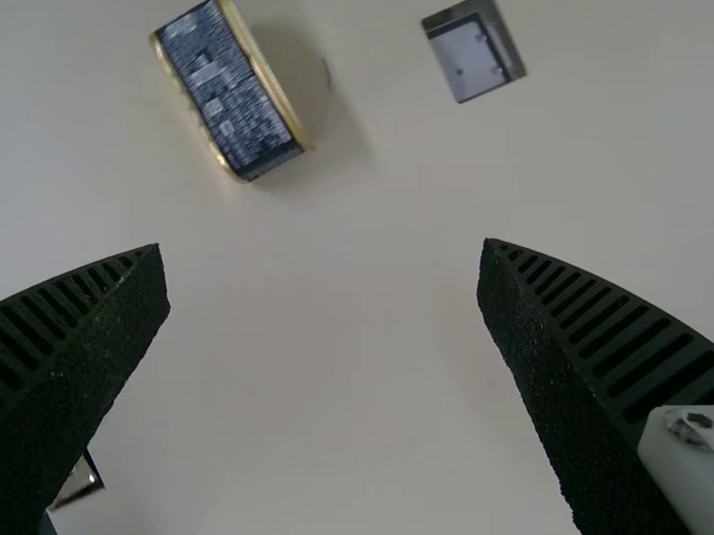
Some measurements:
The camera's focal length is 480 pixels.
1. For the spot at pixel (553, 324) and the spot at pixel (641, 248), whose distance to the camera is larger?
the spot at pixel (641, 248)
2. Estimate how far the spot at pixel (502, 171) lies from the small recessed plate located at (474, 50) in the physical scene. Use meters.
0.082 metres
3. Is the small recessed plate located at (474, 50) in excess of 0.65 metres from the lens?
nope
